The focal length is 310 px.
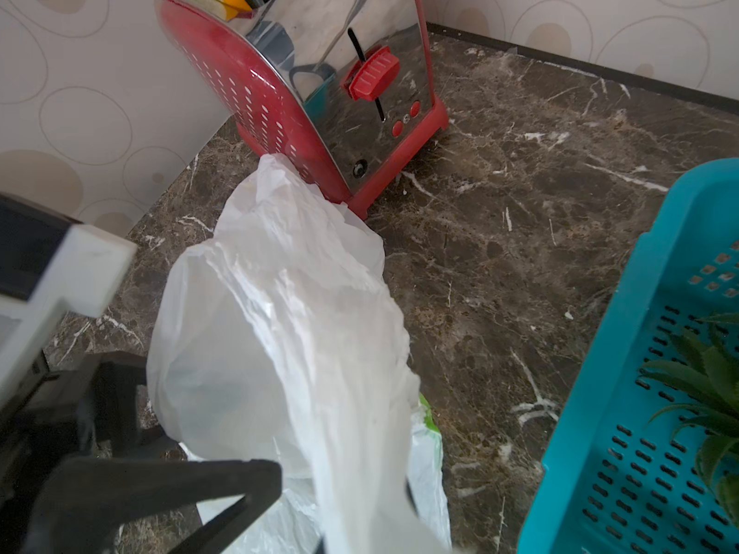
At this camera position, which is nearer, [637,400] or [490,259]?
[637,400]

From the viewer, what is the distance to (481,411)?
0.27 meters

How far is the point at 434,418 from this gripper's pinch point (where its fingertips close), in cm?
20.2

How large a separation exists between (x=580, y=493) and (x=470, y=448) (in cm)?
7.9

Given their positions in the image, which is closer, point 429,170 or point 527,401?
point 527,401

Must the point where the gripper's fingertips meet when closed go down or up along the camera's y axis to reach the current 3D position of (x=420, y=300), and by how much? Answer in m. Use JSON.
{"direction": "up", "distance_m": 0.028}

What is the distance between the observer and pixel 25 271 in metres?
0.11

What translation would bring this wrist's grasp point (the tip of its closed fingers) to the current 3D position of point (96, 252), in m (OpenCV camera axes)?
(-0.111, -0.059, 0.030)

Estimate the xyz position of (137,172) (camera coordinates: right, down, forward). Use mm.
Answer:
(-397, -167, 533)

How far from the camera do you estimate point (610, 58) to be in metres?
0.36

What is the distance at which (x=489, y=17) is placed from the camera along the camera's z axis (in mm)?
419

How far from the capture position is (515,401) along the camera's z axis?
26.2 cm

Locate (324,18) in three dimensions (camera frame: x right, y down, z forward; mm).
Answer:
(-34, -180, 230)

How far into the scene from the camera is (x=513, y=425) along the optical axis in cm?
25.7

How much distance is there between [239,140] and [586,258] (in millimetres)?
501

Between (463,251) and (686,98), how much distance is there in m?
0.27

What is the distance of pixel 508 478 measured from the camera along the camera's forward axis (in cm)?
24.6

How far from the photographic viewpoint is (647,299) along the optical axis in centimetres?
16.8

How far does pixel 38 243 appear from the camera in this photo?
0.12 metres

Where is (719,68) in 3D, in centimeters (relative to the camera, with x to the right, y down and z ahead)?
(35.1, -19.5, 30.4)

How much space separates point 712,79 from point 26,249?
0.55 meters

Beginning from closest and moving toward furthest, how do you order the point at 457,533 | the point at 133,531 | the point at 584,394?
the point at 584,394
the point at 457,533
the point at 133,531

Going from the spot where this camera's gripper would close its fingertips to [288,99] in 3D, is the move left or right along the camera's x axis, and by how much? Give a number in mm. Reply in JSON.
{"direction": "left", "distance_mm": 64}

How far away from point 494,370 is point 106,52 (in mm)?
628

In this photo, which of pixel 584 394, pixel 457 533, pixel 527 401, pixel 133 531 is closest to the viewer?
pixel 584 394

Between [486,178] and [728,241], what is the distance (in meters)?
0.19
